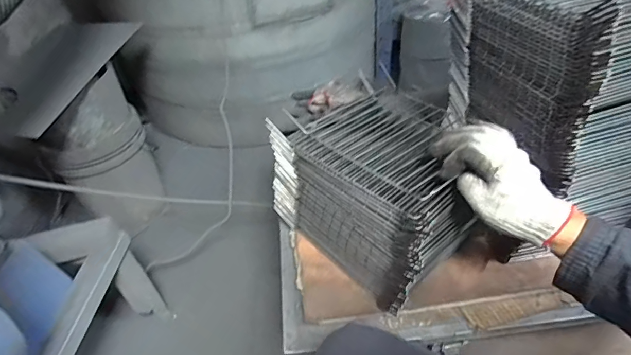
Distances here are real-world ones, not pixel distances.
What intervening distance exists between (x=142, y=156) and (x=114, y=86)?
245mm

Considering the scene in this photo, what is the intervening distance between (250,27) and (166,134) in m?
0.72

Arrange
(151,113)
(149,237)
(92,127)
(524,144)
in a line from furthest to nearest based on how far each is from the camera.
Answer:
(151,113), (149,237), (92,127), (524,144)

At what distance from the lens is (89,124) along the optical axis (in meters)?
1.17

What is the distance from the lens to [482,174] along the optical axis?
46.2 centimetres

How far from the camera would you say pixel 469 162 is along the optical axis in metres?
0.47

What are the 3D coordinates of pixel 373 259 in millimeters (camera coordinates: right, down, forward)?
(82, 116, 569)

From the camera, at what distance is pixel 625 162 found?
0.54 metres

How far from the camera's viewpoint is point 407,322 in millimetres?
600

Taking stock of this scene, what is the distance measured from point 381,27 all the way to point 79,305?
1.56m

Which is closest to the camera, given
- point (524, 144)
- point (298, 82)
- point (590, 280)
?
point (590, 280)

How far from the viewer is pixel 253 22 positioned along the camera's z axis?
4.558 feet

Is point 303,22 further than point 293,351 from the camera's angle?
Yes

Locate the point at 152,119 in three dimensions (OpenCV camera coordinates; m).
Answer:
(-0.766, -0.275, 1.887)

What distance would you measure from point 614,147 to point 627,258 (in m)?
0.18

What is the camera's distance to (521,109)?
1.847ft

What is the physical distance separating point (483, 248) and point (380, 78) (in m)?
1.37

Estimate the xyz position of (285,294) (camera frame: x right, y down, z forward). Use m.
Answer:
(-0.048, 0.188, 0.645)

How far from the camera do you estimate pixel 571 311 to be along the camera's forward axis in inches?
22.87

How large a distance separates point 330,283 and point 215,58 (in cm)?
107.2

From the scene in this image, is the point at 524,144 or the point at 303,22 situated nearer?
the point at 524,144

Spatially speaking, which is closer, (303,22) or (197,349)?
(197,349)

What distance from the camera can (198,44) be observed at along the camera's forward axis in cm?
141.3
